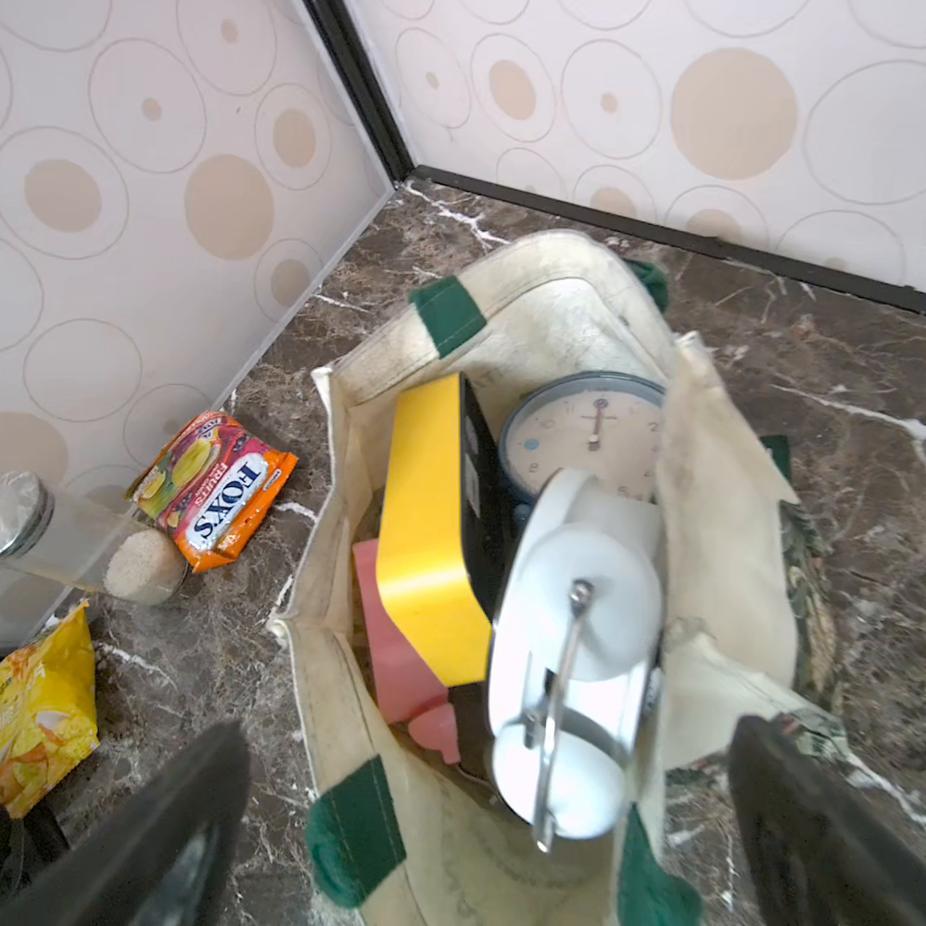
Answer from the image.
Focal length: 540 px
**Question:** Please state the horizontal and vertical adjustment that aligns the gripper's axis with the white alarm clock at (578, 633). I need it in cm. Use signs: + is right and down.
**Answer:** (2.8, 3.5)

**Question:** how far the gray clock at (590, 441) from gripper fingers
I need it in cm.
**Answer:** 21.1

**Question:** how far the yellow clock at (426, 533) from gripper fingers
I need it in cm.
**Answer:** 15.0

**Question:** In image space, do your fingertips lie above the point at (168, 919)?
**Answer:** yes

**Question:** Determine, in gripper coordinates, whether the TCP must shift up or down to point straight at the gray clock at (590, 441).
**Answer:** down

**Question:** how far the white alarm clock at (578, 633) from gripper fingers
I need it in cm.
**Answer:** 7.7

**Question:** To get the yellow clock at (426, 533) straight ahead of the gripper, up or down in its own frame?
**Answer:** down

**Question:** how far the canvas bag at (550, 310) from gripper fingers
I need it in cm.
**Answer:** 24.7

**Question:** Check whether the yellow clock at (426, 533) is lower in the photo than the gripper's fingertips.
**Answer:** no

